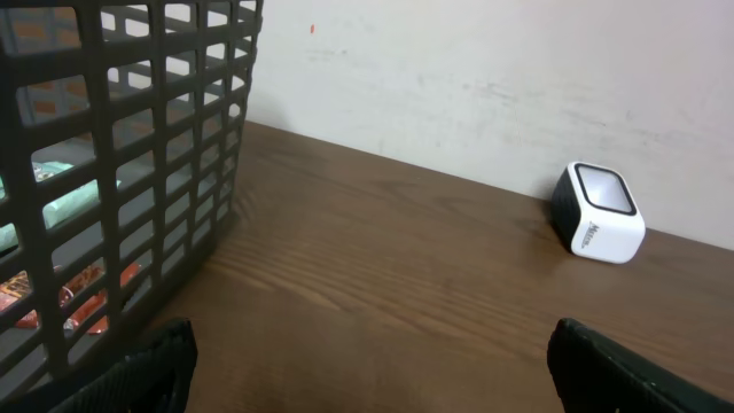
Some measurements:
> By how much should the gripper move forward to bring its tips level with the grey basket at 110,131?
8.2cm
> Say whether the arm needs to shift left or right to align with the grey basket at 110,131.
left
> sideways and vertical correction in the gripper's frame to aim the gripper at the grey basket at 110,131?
left 10.8cm / up 3.2cm
